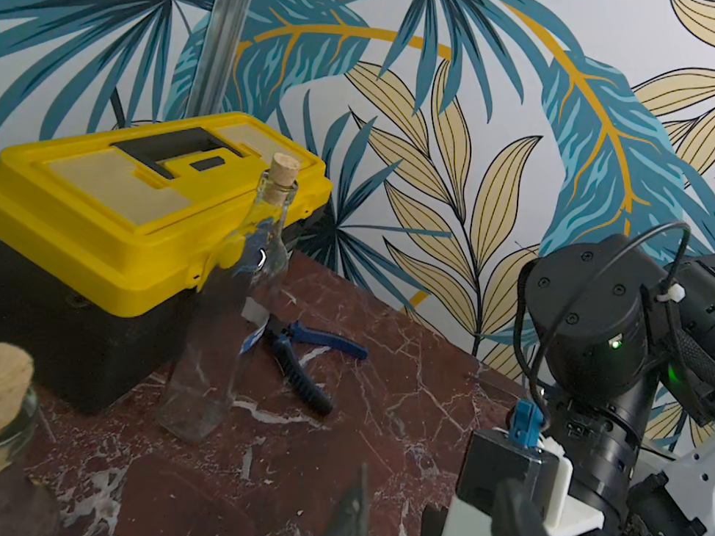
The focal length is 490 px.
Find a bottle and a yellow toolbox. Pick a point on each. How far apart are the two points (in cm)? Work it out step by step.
Bottle: at (239, 292), depth ≈ 40.3 cm
Yellow toolbox: at (92, 219), depth ≈ 37.5 cm
Difference across the image ≈ 11.5 cm
Depth difference = 40.3 − 37.5 = 2.8 cm
Total distance = √(difference across the image² + depth difference²) = √(11.5² + 2.8²) = 11.8 cm
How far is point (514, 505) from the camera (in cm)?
8.5
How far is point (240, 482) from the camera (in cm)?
45.8
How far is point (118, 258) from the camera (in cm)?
37.5
